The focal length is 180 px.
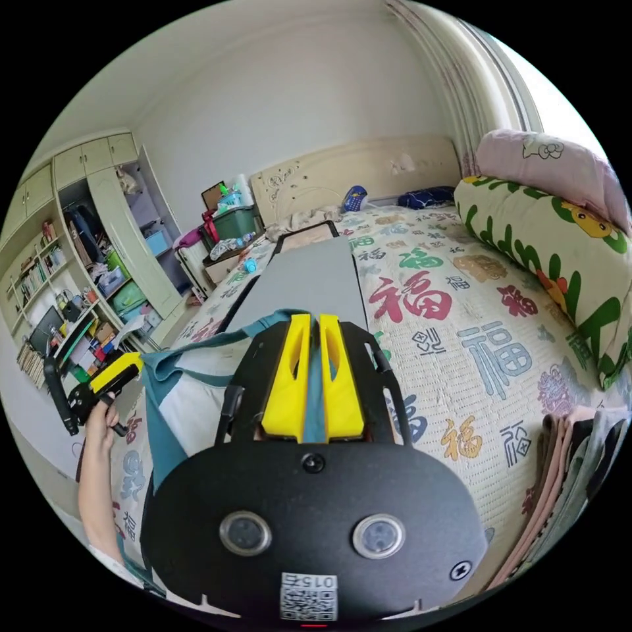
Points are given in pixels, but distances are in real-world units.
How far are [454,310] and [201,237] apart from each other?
288.6 centimetres

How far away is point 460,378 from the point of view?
12.92 inches

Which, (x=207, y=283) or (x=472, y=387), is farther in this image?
(x=207, y=283)

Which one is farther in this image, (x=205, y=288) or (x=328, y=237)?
(x=205, y=288)

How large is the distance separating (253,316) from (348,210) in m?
1.796

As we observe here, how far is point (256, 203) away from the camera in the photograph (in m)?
2.144

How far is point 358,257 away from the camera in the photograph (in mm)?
915

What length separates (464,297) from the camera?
19.50 inches

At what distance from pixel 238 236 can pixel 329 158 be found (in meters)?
1.449

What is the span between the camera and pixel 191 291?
2942mm

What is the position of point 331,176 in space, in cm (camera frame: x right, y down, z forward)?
(17.8, -169.4, 180.7)

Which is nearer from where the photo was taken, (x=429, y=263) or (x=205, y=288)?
(x=429, y=263)

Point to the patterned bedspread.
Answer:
[461,329]

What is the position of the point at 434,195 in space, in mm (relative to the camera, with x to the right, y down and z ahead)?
(1196, -1252, 1403)

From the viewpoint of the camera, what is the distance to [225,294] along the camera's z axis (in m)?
1.117

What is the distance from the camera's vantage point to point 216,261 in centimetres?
198.9

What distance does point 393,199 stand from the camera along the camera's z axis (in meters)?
1.823

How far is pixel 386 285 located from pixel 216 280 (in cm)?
215.5
